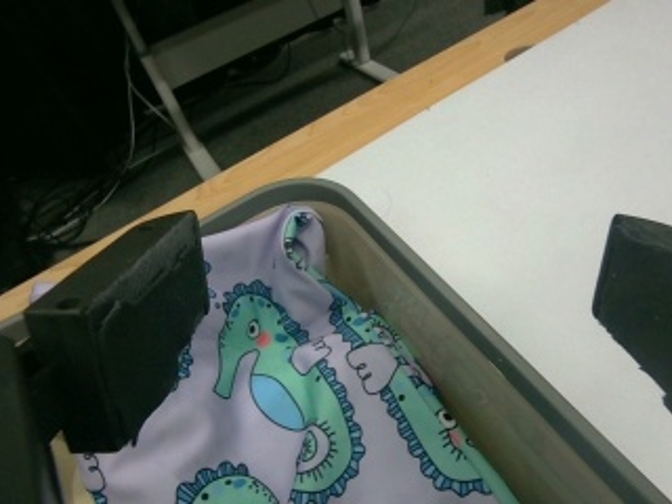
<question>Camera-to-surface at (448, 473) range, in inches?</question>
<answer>6.7 in, roughly.</answer>
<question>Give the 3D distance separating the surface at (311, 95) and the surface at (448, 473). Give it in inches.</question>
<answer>Approximately 70.2 in.</answer>
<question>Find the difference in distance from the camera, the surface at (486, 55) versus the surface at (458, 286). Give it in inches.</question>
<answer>Depth difference is 8.2 in.</answer>
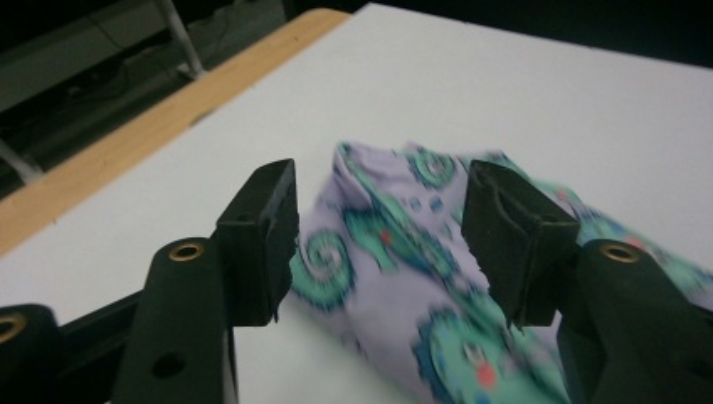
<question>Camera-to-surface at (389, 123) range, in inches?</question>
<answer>11.8 in, roughly.</answer>
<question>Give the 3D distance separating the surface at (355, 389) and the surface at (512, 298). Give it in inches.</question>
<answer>Approximately 4.8 in.</answer>
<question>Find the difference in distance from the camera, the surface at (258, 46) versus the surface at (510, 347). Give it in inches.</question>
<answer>Depth difference is 11.7 in.</answer>
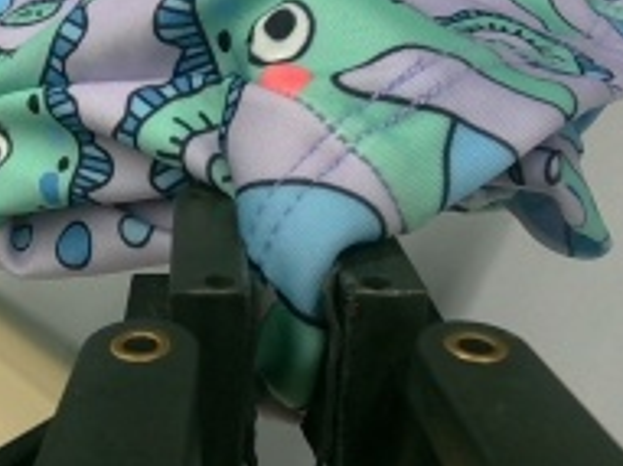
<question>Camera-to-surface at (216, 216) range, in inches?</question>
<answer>3.9 in, roughly.</answer>
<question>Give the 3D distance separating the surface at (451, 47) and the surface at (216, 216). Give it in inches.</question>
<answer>Approximately 1.6 in.</answer>
